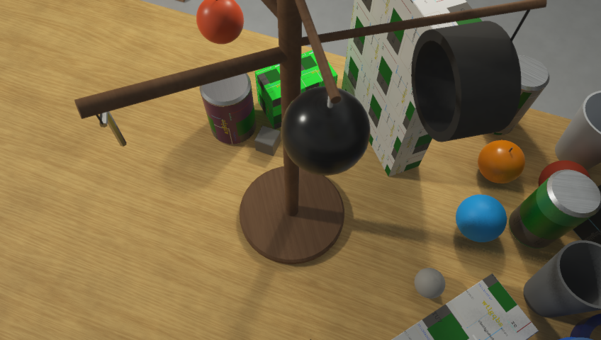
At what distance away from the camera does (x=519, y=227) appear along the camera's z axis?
627 millimetres

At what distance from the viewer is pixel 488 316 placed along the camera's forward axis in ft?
1.839

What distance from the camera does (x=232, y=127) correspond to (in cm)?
67.5

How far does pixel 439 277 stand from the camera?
0.583 meters

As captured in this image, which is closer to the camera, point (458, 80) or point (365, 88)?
point (458, 80)

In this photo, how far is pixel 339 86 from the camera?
30.78 inches

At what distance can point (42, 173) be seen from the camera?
2.270ft

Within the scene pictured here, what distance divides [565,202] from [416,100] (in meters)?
0.270

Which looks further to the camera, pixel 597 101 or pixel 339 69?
pixel 339 69

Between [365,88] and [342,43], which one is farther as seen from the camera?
[342,43]

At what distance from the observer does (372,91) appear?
2.128 ft

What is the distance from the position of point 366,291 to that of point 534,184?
0.318 m

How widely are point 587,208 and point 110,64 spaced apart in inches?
30.20

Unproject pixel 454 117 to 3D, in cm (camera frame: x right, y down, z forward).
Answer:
(12.0, -4.1, 34.8)

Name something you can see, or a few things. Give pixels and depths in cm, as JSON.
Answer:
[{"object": "ball", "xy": [429, 282], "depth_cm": 57.8}]

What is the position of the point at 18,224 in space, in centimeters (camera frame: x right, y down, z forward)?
(-40.9, 7.9, 65.1)

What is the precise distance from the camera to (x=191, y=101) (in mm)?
762

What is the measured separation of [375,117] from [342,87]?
12.3 centimetres
